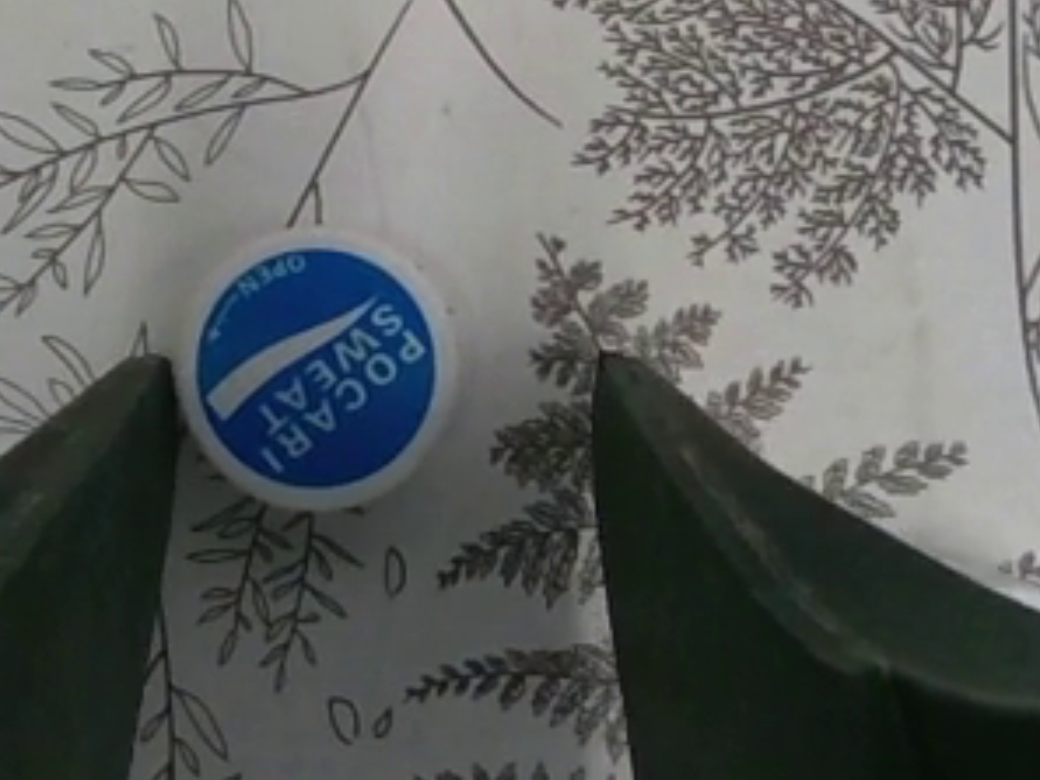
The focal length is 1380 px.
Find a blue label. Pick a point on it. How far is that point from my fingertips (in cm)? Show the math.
Where the fingertips would meet: at (384, 388), depth ≈ 14.9 cm
Blue label: at (313, 362), depth ≈ 14.2 cm
Forward = object depth - fingertip depth = 14.2 - 14.9 = -0.7 cm
Right of the fingertips ≈ -0.7 cm
Down from the fingertips ≈ -0.4 cm
Total distance = √(forward² + right² + down²) = √((-0.7)² + (-0.7)² + (-0.4)²) = 1.1 cm
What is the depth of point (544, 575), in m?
0.154
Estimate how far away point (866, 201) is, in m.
0.161
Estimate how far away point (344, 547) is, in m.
0.153
